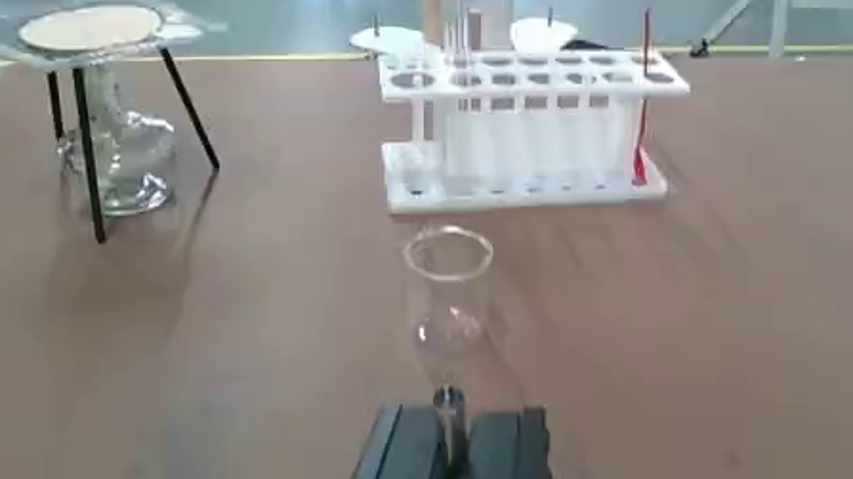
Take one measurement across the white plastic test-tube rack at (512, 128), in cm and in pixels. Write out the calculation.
True size ≈ 11.6 cm
Edges: (532, 53), (538, 204)
Apparent size = √((538 − 532)² + (204 − 53)²) = 151 px
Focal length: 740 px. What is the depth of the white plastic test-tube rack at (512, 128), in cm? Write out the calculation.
Depth = focal length × true size ÷ apparent size = 740 × 11.6 ÷ 151 = 56.8 cm
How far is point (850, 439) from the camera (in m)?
0.394
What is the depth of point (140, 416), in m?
0.377
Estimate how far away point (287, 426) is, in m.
0.378
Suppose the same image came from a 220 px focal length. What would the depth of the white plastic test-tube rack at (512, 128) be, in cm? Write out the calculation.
Depth = focal length × true size ÷ apparent size = 220 × 11.6 ÷ 151 = 16.9 cm
